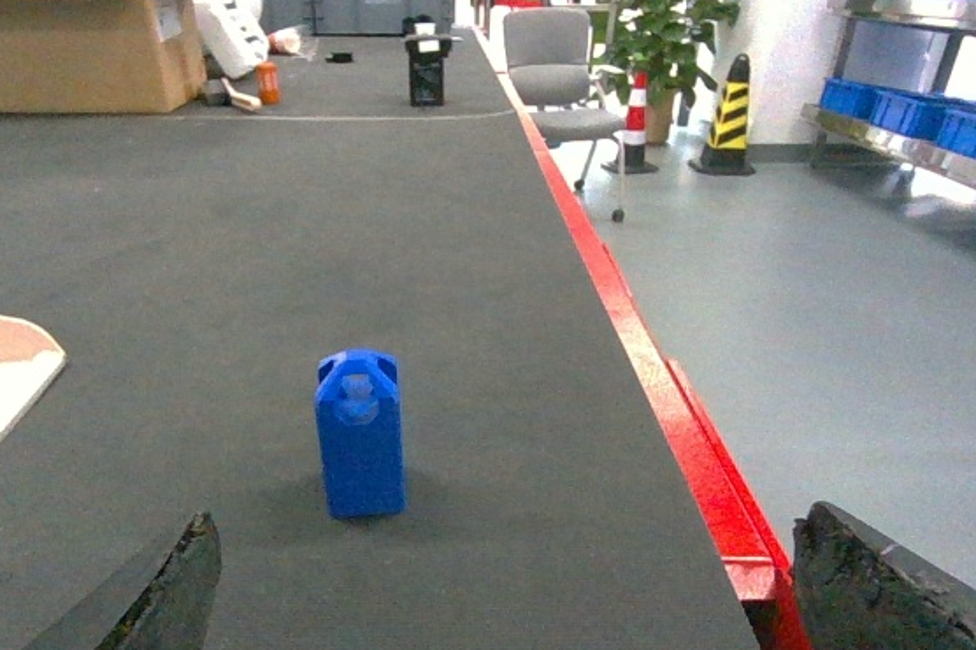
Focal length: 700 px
Please work out how wide the blue block at (360, 436) is. Report lengths in centimetres. A rough figure will do. Answer in JSON. Answer: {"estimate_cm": 5}
distance camera the blue block at (360, 436)
Report lengths in centimetres. A rough figure will do. Answer in JSON. Answer: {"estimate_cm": 39}
